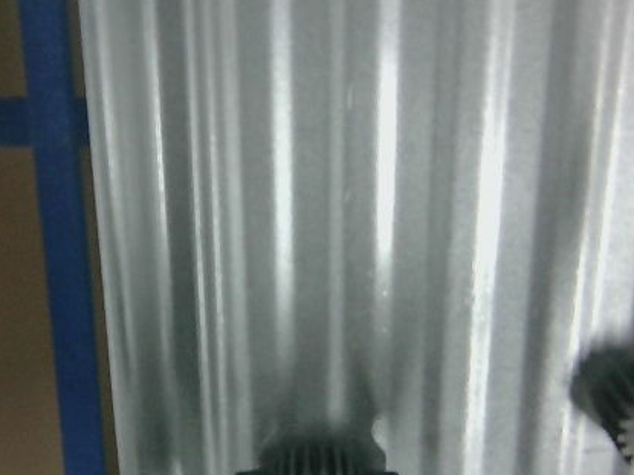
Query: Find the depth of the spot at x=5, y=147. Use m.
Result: 0.144 m.
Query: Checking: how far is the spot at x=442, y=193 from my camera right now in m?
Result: 0.142 m.
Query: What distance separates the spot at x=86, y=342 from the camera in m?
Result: 0.154 m.
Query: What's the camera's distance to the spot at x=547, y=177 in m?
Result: 0.140 m.
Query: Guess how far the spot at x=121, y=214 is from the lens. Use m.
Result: 0.143 m.
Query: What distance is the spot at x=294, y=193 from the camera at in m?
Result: 0.143 m.
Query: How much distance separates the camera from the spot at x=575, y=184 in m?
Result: 0.141 m.
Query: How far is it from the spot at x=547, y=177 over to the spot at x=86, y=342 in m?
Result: 0.102 m.
